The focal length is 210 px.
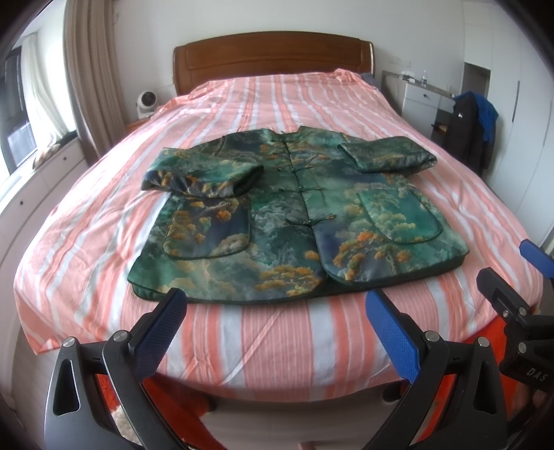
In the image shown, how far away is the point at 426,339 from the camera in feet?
0.192

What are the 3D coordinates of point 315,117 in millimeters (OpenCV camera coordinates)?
(176, -487, 828)

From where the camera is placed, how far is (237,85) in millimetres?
1325

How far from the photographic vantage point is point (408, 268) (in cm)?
22.1

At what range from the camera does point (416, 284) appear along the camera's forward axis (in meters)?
0.231

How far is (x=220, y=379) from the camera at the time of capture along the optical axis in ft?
0.605

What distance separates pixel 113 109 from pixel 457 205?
2632 mm

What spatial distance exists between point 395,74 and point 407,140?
1.745 metres

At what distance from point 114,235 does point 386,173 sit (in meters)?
0.545

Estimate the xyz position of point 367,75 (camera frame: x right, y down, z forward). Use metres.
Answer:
(0.819, -1.366, 1.396)

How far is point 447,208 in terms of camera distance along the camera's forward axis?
34.3 centimetres

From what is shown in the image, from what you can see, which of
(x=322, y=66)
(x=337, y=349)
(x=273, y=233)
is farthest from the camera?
(x=322, y=66)

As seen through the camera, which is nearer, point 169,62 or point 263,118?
point 263,118

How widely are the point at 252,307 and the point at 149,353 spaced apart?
0.547 feet

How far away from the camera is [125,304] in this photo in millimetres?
221

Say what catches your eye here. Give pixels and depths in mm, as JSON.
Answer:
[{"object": "bed", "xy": [277, 350], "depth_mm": 193}, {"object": "headboard", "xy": [274, 55], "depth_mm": 1369}, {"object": "jacket", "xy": [294, 222], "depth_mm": 296}]

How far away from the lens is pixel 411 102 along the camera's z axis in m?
1.289

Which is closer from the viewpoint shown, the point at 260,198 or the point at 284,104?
the point at 260,198
